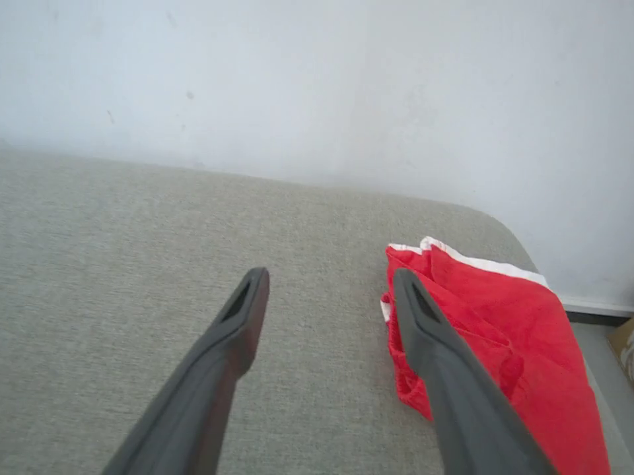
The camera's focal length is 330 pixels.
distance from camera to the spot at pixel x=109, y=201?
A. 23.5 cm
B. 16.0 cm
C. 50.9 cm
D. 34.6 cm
D
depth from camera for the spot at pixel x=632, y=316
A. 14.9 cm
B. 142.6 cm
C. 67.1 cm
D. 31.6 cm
C
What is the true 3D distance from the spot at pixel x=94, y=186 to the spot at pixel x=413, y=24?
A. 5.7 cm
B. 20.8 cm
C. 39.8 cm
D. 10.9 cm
C
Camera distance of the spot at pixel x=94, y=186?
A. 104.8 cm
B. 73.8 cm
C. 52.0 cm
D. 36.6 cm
D
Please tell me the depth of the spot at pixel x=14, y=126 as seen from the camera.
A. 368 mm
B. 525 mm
B
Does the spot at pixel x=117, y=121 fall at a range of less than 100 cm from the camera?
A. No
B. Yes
B
